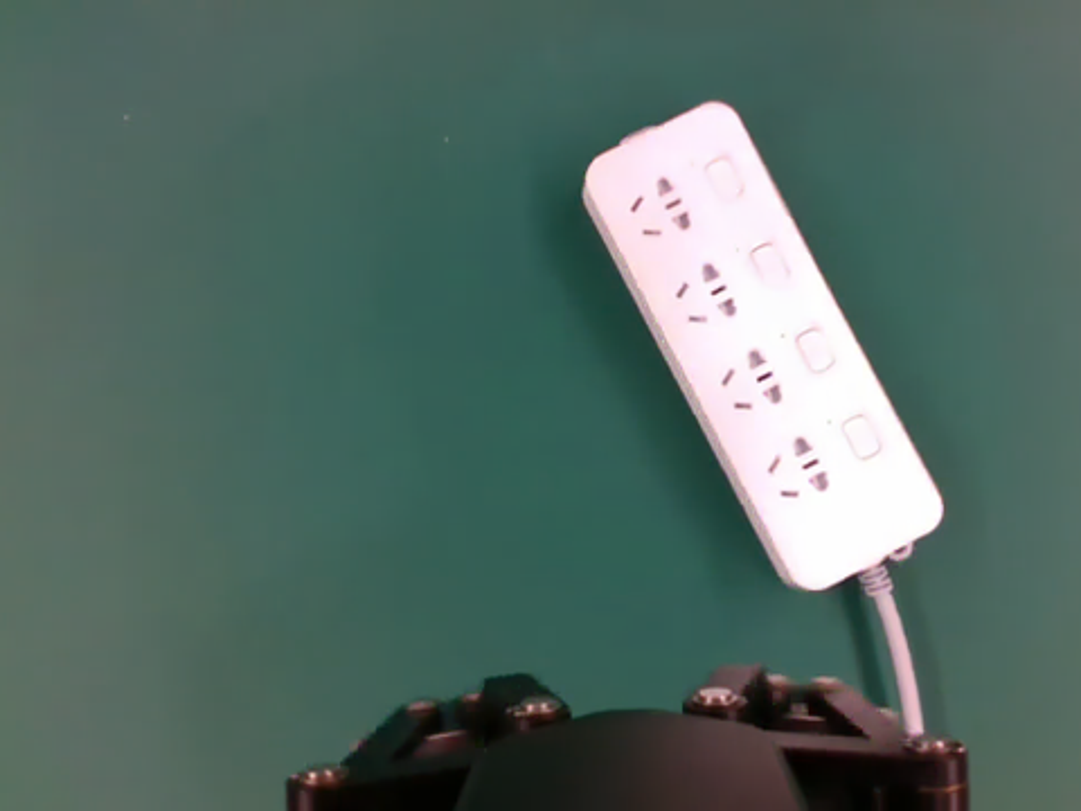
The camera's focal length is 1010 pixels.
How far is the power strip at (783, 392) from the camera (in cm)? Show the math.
True size ≈ 21.0 cm
Endpoints: (644, 129), (875, 565)
Apparent size = √((875 − 644)² + (565 − 129)²) = 493 px
Distance from the camera = focal length × true size / apparent size = 1010 × 21.0 / 493 = 43.0 cm
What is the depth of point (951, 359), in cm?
46.8
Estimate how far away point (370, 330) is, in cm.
44.9
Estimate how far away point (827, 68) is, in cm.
47.4
